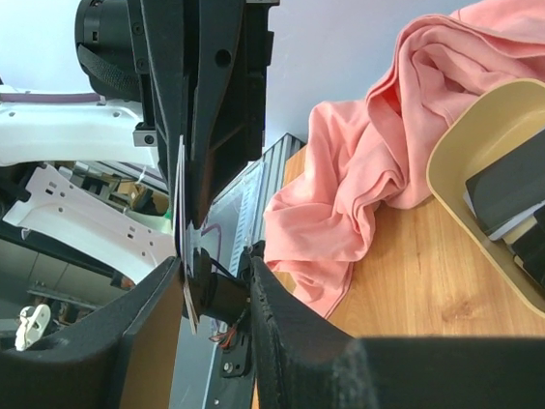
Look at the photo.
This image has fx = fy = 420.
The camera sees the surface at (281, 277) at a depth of 22 inches.
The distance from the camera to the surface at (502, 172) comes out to 13 inches.
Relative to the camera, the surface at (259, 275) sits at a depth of 5 inches.
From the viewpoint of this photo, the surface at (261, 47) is 9 inches away.
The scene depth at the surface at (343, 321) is 17 inches.
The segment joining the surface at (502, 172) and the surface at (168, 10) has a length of 10 inches.
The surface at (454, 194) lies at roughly 14 inches from the camera.
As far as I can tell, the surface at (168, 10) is 8 inches from the camera.
